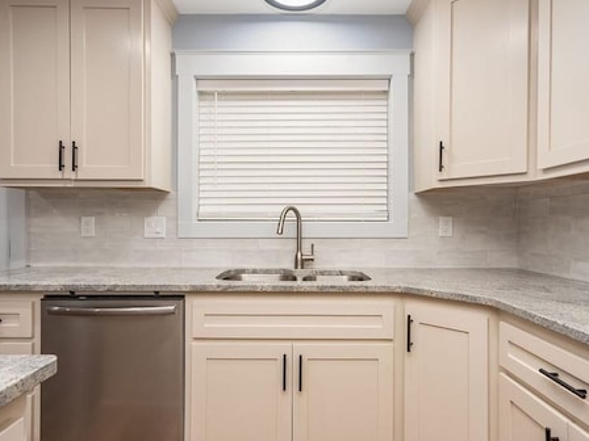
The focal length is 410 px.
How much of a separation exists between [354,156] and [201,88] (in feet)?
3.23

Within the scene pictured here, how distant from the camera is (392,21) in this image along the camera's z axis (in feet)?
7.91

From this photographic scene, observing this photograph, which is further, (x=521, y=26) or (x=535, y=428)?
(x=521, y=26)

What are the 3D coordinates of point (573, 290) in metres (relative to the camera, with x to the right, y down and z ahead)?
(1.10, 0.28, 1.58)

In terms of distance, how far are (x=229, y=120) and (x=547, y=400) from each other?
6.85 ft

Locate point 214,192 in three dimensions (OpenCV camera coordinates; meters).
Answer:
(-0.48, -0.16, 2.49)

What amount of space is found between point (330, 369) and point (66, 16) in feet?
6.92

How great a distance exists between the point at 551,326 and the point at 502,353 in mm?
359

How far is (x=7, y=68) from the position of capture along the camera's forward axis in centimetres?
209

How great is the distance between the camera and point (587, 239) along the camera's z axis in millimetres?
1830

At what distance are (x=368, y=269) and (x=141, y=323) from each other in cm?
125

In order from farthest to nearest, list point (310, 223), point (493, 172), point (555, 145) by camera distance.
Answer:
1. point (310, 223)
2. point (493, 172)
3. point (555, 145)

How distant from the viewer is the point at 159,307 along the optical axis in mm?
1758

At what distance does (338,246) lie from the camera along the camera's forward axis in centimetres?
241

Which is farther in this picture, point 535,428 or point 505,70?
point 505,70

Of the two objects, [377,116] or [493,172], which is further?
[377,116]

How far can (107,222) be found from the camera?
2416 millimetres

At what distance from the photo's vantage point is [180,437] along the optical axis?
1752 millimetres

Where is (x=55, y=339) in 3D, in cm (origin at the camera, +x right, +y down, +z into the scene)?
(-102, 51, 175)

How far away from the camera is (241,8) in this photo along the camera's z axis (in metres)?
2.38

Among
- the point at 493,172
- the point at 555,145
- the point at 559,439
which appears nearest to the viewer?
the point at 559,439

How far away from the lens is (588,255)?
182cm

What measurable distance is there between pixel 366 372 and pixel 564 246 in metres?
1.16
